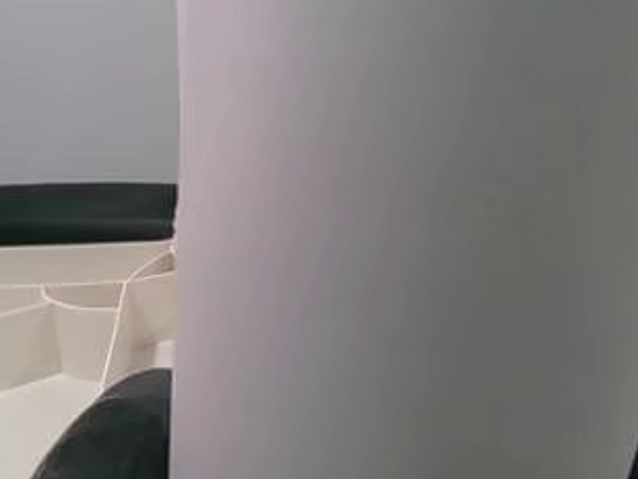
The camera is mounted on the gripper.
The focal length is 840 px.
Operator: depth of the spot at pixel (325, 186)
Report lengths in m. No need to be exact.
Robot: The camera is separated from the spot at pixel (325, 186) by 0.05 m.
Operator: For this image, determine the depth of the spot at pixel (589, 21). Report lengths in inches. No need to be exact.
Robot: The spot at pixel (589, 21) is at a depth of 2 in.
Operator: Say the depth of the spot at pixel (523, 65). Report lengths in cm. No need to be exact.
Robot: Looking through the camera, the spot at pixel (523, 65) is about 5 cm away.
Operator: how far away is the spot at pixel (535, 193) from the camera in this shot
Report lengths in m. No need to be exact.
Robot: The camera is separated from the spot at pixel (535, 193) by 0.05 m.
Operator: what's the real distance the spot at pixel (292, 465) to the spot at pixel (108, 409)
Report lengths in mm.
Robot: As the crow flies, the spot at pixel (292, 465) to the spot at pixel (108, 409) is 22 mm.
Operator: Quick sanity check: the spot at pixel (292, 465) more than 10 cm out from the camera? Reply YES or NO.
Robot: NO
